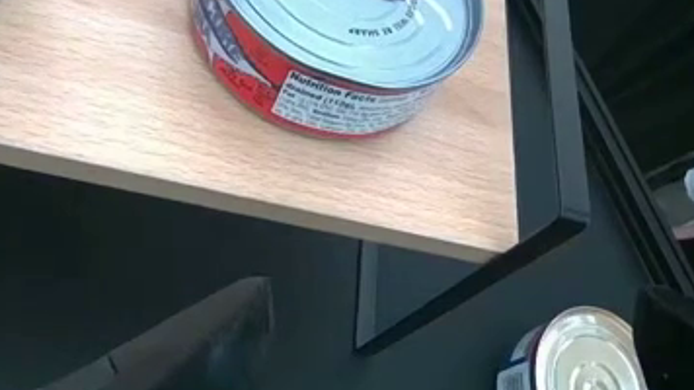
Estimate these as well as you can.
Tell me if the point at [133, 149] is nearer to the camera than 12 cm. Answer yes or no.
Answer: no
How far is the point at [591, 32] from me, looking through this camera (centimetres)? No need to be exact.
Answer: 143 cm
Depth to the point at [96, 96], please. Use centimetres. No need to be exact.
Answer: 17 cm
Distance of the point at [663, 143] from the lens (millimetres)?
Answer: 1371 mm
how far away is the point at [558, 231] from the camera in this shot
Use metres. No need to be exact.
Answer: 0.18 m
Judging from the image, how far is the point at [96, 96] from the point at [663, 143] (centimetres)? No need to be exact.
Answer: 144 cm
